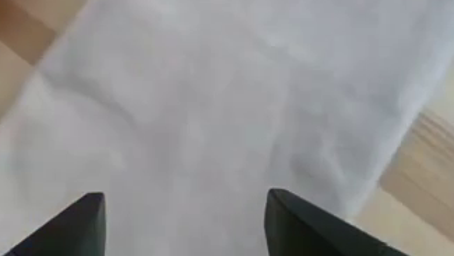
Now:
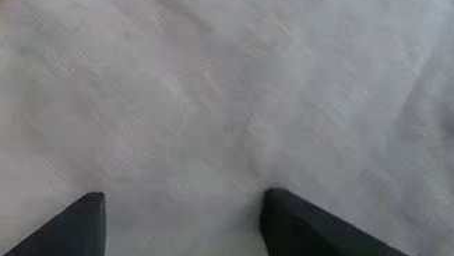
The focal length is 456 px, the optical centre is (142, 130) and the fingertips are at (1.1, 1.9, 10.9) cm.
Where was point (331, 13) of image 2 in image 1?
[215, 106]
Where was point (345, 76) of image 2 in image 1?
[229, 143]
